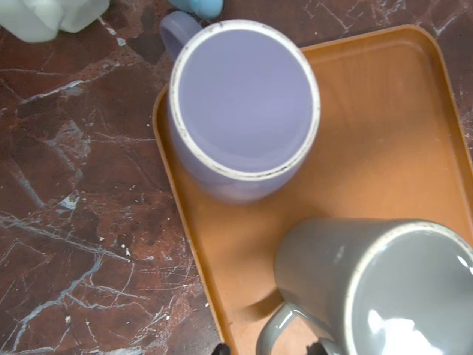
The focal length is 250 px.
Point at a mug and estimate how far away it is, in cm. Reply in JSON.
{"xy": [244, 101], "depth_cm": 12.5}
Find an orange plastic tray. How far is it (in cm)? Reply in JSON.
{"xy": [387, 166], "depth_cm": 23.8}
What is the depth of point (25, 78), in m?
0.181
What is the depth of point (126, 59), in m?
0.195
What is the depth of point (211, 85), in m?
0.121
